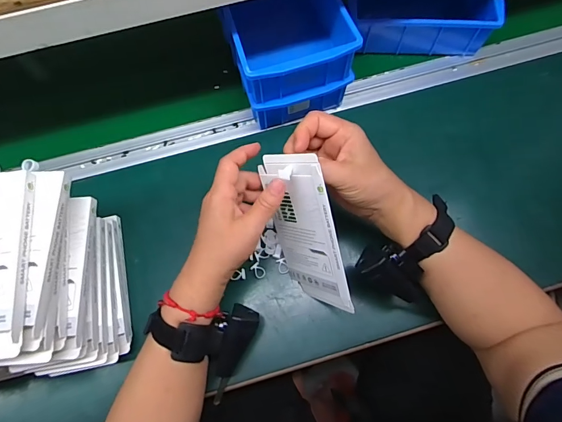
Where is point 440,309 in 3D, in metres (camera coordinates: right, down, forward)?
(0.170, 0.105, 0.395)

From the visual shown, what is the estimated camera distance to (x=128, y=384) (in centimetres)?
34.9

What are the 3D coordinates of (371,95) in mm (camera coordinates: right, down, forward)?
(132, -170, 539)

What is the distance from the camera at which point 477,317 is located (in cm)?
36.3

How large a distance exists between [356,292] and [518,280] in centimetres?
16.7

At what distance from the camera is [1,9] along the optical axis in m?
0.297

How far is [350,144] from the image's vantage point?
350 millimetres

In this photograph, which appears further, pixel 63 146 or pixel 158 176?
pixel 63 146

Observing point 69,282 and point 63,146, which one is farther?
point 63,146

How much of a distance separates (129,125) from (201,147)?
514 mm

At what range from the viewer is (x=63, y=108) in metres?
0.824

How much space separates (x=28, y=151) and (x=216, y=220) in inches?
27.52

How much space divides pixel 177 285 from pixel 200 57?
694mm

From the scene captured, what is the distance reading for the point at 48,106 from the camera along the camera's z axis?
806mm

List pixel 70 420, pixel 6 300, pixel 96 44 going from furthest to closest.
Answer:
pixel 96 44
pixel 70 420
pixel 6 300

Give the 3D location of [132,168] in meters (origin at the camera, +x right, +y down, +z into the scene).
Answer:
(-0.188, -0.055, 0.466)

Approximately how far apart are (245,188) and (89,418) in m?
0.301

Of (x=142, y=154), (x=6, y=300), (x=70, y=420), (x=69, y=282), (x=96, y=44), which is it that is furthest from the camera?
(x=96, y=44)

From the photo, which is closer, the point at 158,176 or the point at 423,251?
the point at 423,251

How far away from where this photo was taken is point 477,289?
0.355m

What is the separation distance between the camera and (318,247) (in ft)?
1.218

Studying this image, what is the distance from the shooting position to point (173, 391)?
0.341 metres

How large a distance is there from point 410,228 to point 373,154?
0.082 meters
